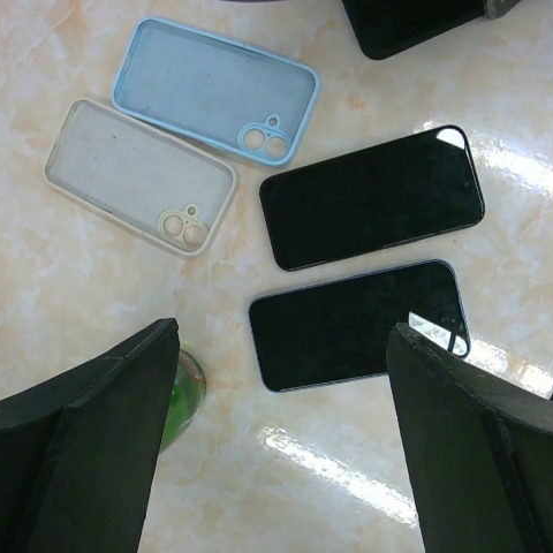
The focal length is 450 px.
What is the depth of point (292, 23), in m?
0.329
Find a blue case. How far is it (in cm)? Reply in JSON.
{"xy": [213, 86], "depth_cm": 33.6}
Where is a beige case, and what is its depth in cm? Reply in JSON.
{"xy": [138, 173], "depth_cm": 34.9}
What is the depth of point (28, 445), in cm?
6.5
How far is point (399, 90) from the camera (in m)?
0.316
